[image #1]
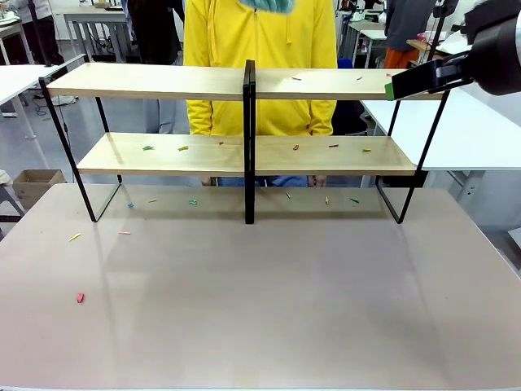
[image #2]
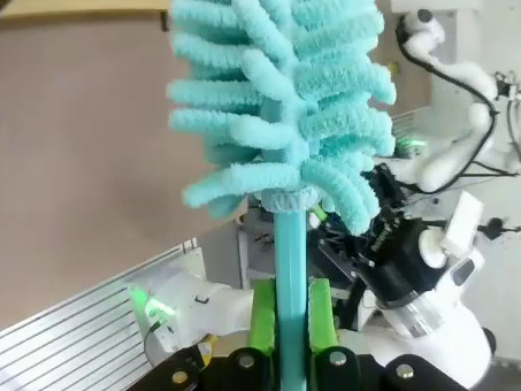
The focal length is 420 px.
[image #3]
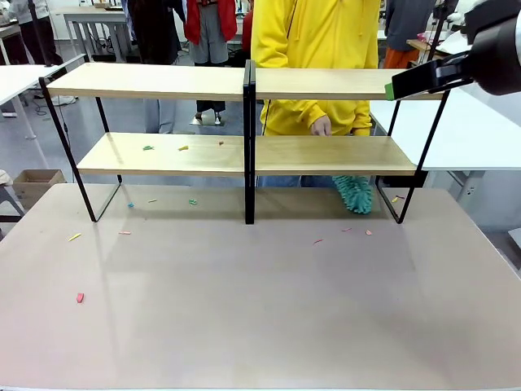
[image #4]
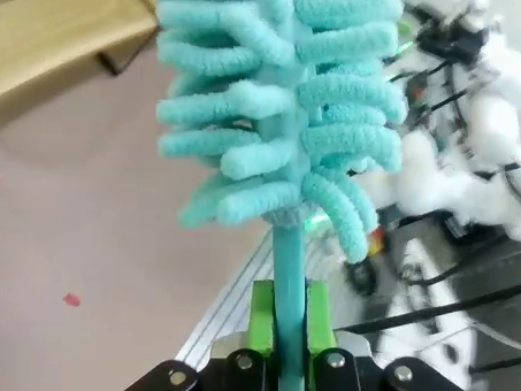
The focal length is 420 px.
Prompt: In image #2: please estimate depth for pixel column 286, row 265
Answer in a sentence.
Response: The range from the camera to pixel column 286, row 265 is 122mm.

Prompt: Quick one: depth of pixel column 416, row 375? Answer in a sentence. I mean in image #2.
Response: Looking through the camera, pixel column 416, row 375 is about 93mm away.

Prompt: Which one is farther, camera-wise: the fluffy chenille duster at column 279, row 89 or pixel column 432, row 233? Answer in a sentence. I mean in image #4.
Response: Comparing how far the fluffy chenille duster at column 279, row 89 and pixel column 432, row 233 are from the camera, the farther is pixel column 432, row 233.

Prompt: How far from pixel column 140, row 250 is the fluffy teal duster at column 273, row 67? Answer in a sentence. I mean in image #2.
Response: Taking depth into account, the fluffy teal duster at column 273, row 67 and pixel column 140, row 250 are 712mm apart.

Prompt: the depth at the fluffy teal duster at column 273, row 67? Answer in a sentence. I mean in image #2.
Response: The distance from the camera to the fluffy teal duster at column 273, row 67 is 99mm.

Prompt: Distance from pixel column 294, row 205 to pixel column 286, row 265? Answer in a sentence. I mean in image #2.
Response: Measured in 3D, the distance from pixel column 286, row 265 to pixel column 294, row 205 is 21mm.

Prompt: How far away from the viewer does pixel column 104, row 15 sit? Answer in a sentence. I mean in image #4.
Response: Along the camera's viewing axis, pixel column 104, row 15 is 538mm out.

